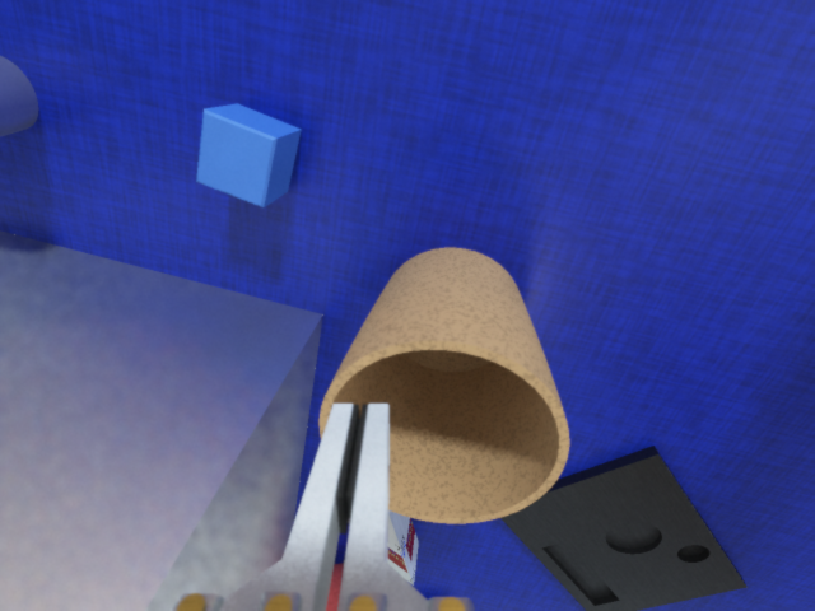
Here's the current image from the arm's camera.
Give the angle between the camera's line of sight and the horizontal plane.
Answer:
60 degrees
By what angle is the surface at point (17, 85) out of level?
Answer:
83 degrees
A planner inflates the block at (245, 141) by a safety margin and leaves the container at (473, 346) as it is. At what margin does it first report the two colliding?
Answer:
72 millimetres
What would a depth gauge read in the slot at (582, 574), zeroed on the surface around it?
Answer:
6 millimetres
